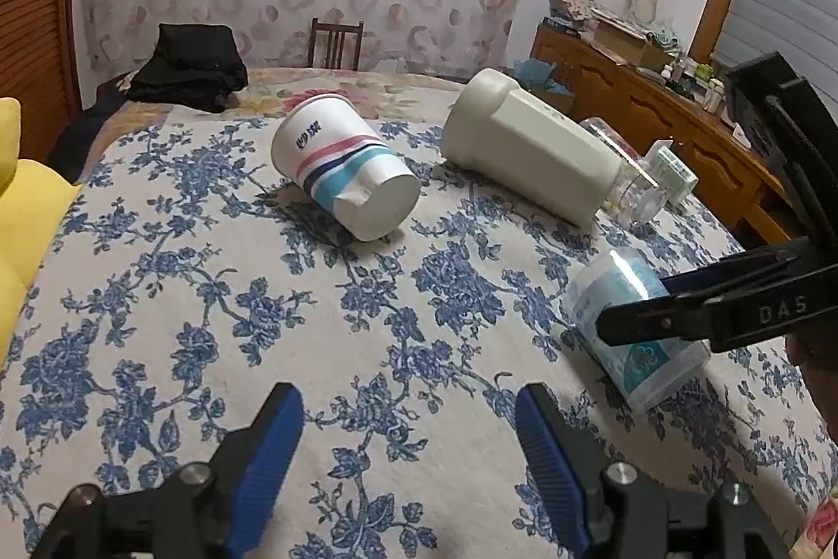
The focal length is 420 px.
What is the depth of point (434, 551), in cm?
14.0
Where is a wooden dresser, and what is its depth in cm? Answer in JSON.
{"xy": [736, 186], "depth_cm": 106.0}
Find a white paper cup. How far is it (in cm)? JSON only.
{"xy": [327, 150], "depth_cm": 23.9}
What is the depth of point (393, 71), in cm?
197.4
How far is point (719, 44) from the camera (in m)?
1.341
